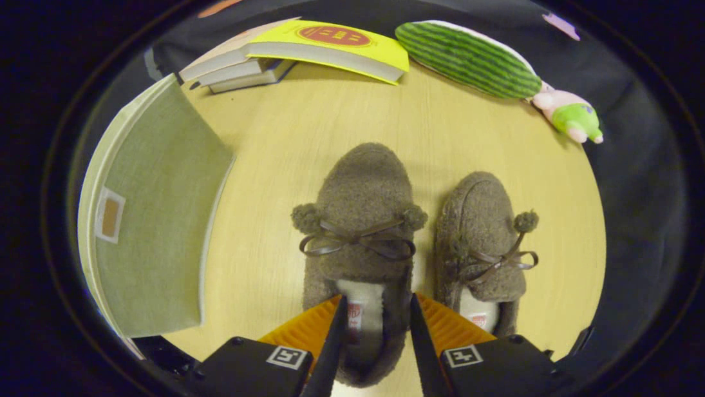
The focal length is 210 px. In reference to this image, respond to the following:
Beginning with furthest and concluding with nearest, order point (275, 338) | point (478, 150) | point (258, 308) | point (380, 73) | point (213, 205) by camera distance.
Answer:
point (380, 73), point (478, 150), point (213, 205), point (258, 308), point (275, 338)

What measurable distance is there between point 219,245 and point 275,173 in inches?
4.81

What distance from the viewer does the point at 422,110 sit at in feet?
0.913

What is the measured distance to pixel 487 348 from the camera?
49 millimetres

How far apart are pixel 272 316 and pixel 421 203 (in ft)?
0.708

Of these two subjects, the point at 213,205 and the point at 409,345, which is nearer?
the point at 409,345

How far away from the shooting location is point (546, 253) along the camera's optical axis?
183mm

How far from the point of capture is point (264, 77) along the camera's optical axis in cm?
28.8

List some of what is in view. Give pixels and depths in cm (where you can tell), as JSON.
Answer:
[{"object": "watermelon-striped cushion", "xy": [466, 57]}, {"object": "pale wooden table", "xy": [319, 147], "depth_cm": 24.7}, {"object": "storage box", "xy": [151, 218]}]

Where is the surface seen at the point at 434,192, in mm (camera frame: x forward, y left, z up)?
(220, -91, 9)

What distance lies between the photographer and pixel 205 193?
20.0 cm

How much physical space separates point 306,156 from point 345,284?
6.86 inches

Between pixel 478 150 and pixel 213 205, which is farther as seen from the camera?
pixel 478 150

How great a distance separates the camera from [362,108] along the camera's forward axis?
10.84 inches

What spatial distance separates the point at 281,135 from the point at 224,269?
206mm

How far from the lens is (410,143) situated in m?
0.249

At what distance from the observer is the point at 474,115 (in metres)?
0.284

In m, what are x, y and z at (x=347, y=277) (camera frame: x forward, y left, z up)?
(0.133, 0.005, -0.062)
